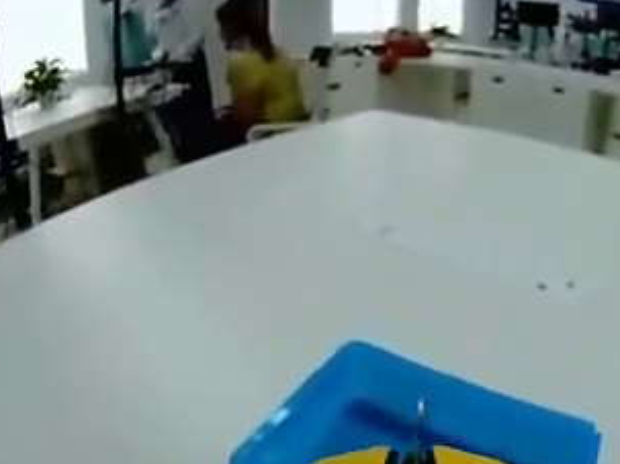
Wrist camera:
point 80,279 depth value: 473 mm
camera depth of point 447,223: 523 mm
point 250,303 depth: 408 mm
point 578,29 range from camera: 4028 mm
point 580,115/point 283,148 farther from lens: Point 580,115
